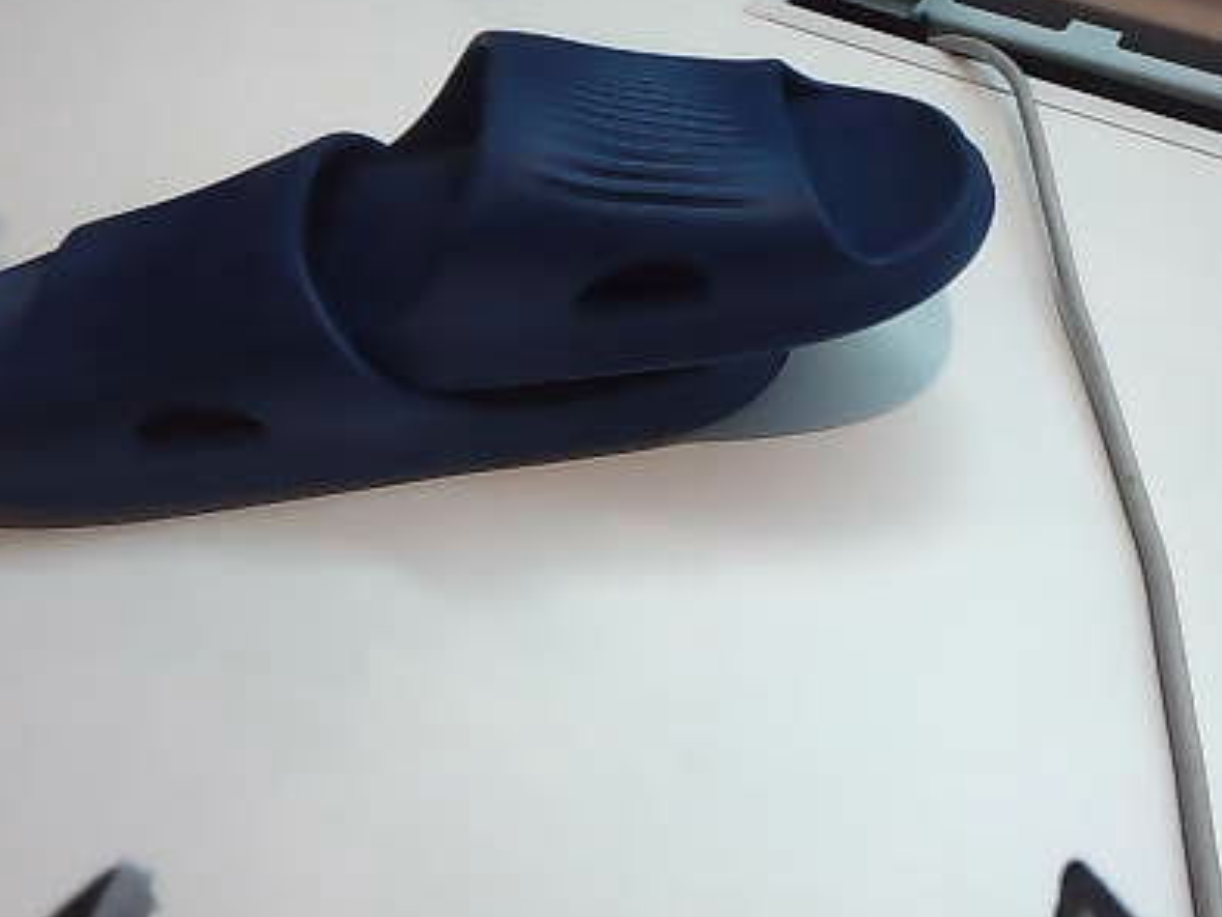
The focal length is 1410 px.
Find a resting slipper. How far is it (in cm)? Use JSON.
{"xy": [259, 337], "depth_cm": 40.0}
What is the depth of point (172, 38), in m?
0.620
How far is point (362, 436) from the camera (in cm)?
42.3
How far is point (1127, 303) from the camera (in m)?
0.496
